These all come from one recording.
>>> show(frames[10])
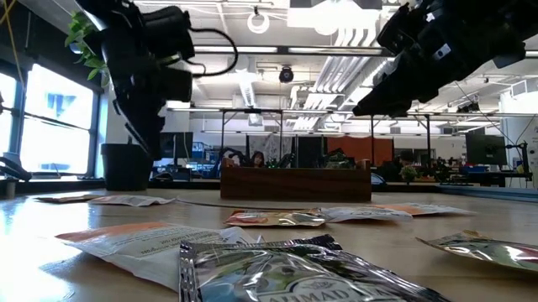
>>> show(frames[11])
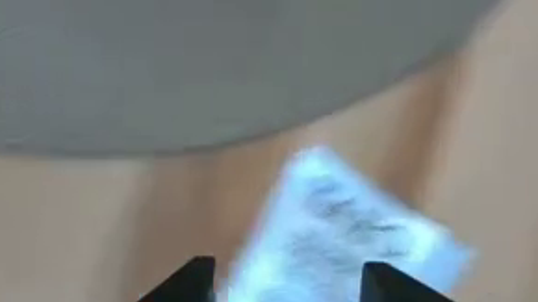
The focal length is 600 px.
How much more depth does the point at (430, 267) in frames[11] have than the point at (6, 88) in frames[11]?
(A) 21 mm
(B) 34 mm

B

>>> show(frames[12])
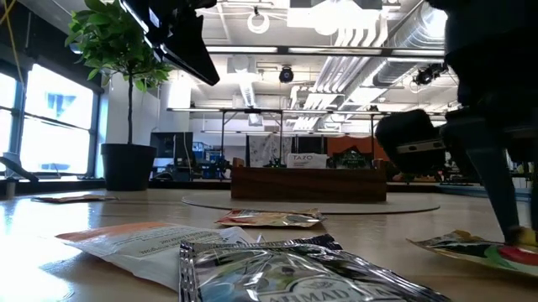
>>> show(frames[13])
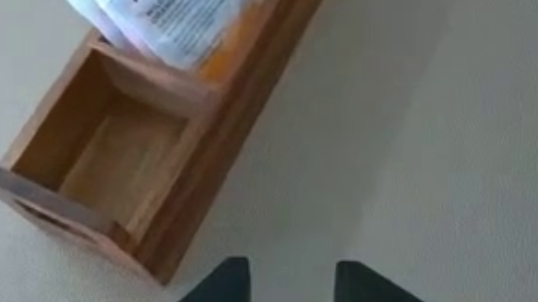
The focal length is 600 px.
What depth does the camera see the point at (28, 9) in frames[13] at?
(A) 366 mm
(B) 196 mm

A

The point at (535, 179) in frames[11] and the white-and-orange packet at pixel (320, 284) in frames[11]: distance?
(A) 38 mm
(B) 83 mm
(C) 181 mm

B

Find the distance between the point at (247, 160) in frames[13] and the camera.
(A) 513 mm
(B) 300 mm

B

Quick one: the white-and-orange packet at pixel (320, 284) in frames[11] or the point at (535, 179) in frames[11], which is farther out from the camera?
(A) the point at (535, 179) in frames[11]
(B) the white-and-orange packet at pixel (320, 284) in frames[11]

A

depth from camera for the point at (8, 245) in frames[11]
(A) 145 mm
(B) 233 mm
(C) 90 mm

A

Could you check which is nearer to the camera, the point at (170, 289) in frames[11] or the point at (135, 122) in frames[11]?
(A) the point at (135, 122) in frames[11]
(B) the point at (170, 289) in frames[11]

B

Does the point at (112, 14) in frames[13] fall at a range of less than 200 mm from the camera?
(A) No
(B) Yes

A

